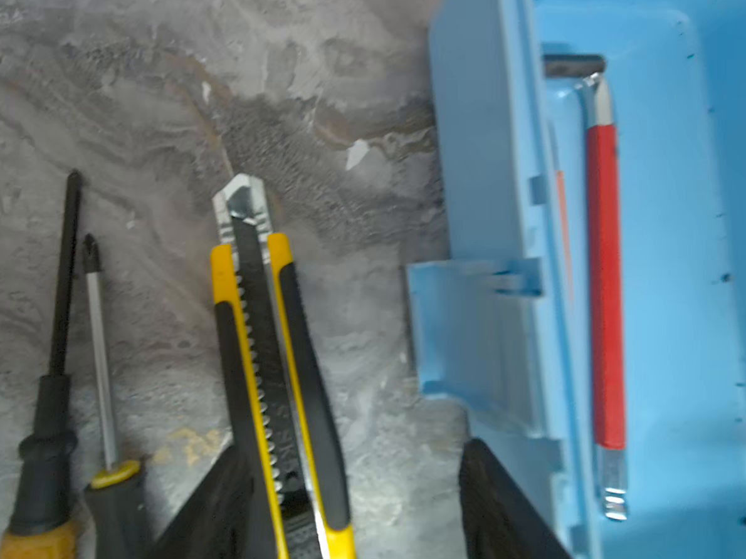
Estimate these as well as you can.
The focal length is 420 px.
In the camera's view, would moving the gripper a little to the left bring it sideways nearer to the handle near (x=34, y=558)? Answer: yes
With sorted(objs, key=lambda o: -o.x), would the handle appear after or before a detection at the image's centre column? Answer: after
